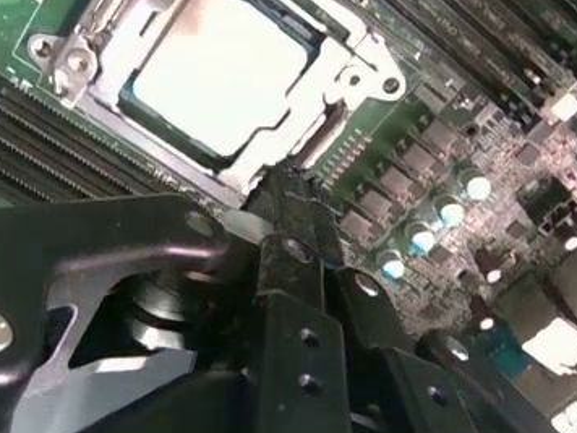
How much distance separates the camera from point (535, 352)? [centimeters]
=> Approx. 22.7 cm.
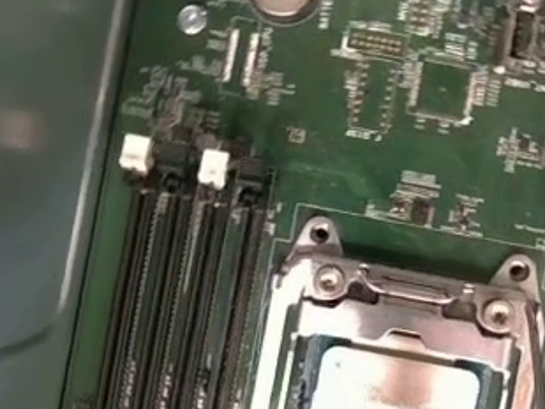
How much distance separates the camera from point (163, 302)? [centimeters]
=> Approx. 19.7 cm.
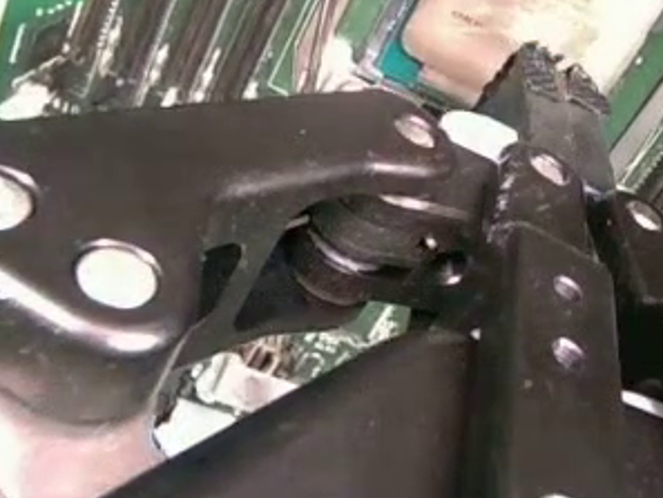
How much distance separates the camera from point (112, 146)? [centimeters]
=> Approx. 8.5 cm.
